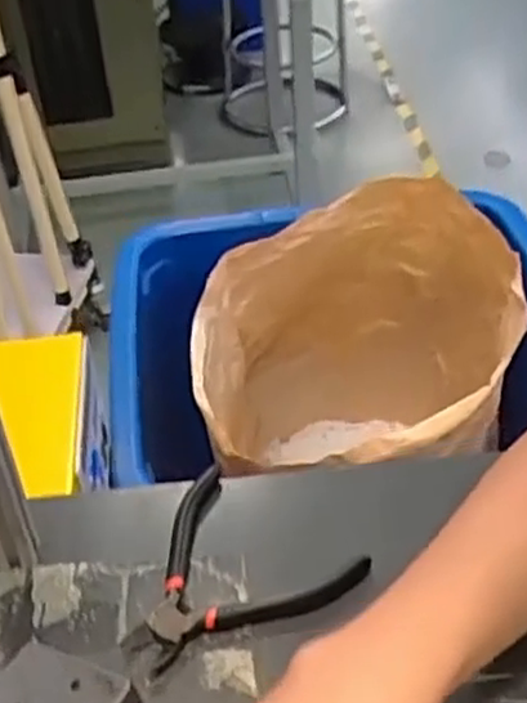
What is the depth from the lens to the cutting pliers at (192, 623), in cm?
43.6
